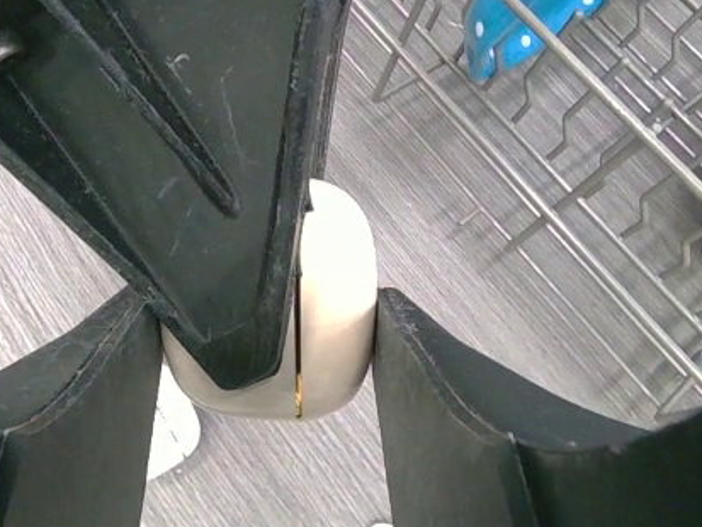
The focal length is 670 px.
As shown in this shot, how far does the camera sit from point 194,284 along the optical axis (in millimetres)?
116

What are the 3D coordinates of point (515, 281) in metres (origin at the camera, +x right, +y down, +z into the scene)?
(0.094, 0.010, 0.399)

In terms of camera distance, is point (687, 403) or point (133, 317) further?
point (687, 403)

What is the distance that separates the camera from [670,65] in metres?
0.467

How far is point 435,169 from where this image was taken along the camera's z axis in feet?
1.350

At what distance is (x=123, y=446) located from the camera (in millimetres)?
108

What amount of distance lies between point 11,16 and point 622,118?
213 millimetres

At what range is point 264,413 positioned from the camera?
138 millimetres

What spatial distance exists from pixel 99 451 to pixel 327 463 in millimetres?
257

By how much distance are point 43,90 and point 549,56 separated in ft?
1.383

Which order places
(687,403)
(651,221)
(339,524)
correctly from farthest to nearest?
(651,221)
(687,403)
(339,524)

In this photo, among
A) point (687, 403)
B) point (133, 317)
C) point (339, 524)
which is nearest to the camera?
point (133, 317)

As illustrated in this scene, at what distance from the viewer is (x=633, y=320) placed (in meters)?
0.404

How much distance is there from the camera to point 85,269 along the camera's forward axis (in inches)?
13.39

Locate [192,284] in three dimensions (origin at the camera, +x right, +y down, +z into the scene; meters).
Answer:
(-0.028, 0.004, 0.116)

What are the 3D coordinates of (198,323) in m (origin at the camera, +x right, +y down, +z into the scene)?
(-0.028, 0.011, 0.120)

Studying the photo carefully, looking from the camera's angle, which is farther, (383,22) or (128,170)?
(383,22)

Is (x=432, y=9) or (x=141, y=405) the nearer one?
(x=141, y=405)

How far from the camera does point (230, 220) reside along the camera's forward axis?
110mm

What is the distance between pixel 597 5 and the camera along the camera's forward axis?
0.416 meters

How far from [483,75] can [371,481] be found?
216 mm

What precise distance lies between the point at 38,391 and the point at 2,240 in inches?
11.45

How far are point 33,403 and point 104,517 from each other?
0.028 metres
